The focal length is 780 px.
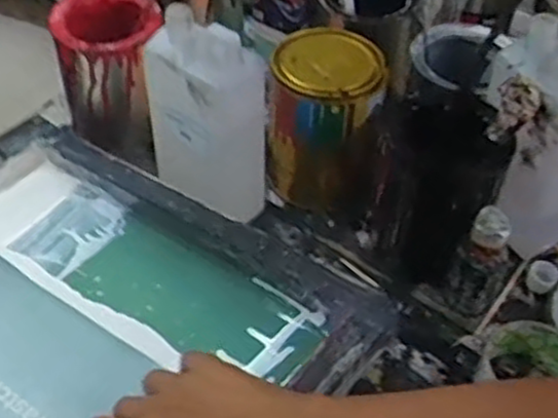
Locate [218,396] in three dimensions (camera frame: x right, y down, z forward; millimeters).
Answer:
(-37, 114, 474)

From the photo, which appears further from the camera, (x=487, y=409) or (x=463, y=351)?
(x=463, y=351)

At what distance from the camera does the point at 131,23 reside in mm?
823

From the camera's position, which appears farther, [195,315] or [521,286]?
[521,286]

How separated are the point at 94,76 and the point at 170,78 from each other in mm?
142

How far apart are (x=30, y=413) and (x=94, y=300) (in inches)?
4.59

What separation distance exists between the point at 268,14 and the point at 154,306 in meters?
0.356

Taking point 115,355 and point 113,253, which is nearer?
point 115,355

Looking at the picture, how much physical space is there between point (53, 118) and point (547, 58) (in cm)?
54.7

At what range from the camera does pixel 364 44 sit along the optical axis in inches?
29.78

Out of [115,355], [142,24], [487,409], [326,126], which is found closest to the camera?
[487,409]

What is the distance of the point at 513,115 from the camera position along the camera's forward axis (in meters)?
0.646

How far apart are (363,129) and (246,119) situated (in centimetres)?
11.4

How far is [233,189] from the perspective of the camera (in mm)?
753

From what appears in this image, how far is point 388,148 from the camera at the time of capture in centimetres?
65.8

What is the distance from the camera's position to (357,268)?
768 millimetres

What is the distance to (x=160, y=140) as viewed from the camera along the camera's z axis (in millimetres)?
755

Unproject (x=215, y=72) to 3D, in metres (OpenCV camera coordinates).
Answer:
(-0.053, -0.114, 0.656)

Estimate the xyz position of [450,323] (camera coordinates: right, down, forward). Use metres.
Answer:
(0.160, 0.106, 0.723)

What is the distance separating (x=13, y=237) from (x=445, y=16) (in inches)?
21.15

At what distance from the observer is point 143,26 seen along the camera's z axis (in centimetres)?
79.5

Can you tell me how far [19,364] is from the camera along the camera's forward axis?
0.644 metres

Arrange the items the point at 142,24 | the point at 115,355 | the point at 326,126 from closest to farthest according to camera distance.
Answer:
the point at 115,355, the point at 326,126, the point at 142,24
